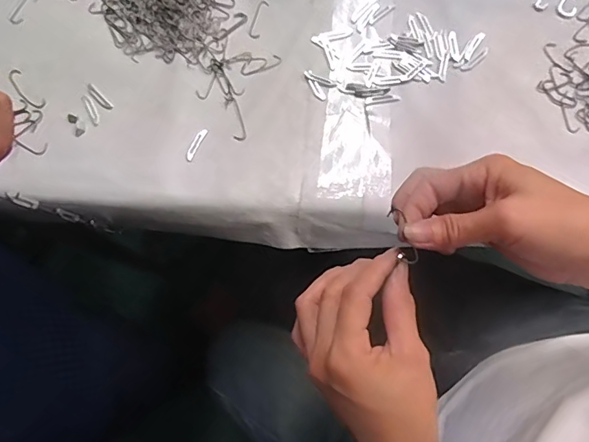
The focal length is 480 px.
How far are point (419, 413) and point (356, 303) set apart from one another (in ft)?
0.23

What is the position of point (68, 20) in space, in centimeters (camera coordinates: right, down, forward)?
(-23.5, -20.8, 49.4)

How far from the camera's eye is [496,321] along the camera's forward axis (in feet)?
1.65

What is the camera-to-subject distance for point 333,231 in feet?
1.49

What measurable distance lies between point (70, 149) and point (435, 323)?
0.41 meters

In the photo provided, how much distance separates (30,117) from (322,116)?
287 mm

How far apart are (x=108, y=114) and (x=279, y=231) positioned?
0.675ft

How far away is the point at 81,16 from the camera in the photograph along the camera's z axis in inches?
19.55

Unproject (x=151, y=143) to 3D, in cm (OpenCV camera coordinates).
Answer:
(-13.9, -7.5, 46.2)

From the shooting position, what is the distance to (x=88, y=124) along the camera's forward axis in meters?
0.47

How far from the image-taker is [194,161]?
456mm

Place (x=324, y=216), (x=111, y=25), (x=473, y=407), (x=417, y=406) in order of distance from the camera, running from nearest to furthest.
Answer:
(x=417, y=406) → (x=473, y=407) → (x=324, y=216) → (x=111, y=25)

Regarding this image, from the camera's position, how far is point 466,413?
1.277 feet

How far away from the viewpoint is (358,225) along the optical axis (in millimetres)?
450

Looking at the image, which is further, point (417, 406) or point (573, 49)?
point (573, 49)

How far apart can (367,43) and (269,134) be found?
13.8 cm

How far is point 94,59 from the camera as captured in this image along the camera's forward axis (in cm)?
48.2

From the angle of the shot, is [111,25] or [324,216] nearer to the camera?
[324,216]

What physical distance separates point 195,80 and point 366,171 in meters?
0.19

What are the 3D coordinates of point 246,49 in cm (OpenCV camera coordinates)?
(-4.9, -17.4, 48.3)

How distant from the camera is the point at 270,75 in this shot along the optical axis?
1.565 ft

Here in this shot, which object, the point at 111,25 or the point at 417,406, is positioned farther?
the point at 111,25

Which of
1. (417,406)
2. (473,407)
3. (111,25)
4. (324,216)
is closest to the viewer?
(417,406)
